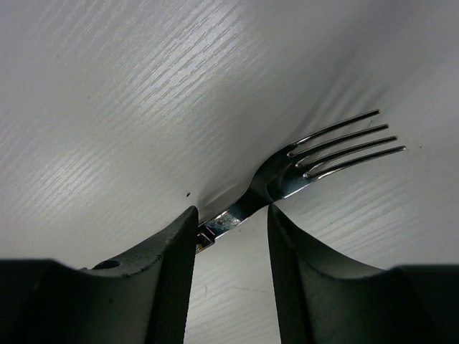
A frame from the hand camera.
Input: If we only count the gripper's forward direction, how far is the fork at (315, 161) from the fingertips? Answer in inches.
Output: 0.3
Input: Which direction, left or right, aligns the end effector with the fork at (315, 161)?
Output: right
